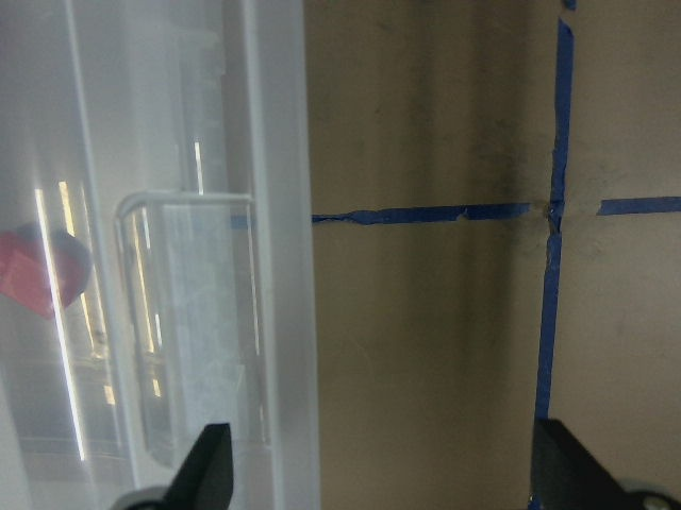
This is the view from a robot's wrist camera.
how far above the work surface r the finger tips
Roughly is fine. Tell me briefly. The tips are 176 mm up.
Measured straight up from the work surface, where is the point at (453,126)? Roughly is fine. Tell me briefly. Its height is 0 mm.
